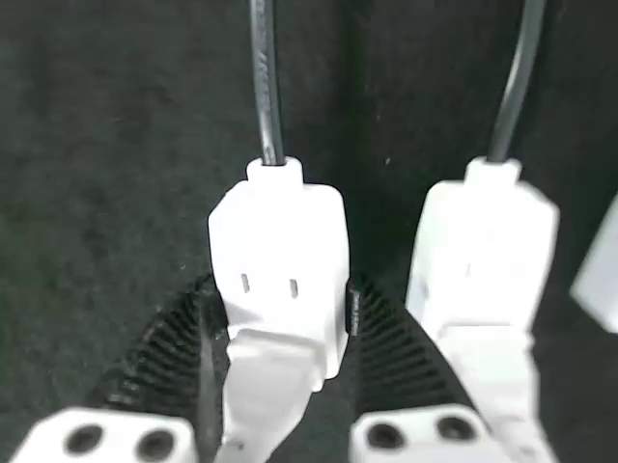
The photo places point <600, 396> at a depth of 15.0 cm.
A straight line from point <605, 58> to point <204, 125> would be 10.1 cm long.
The depth at point <522, 268> is 10.5 cm.
The estimated depth of point <605, 58> from the camera is 10.5 cm.
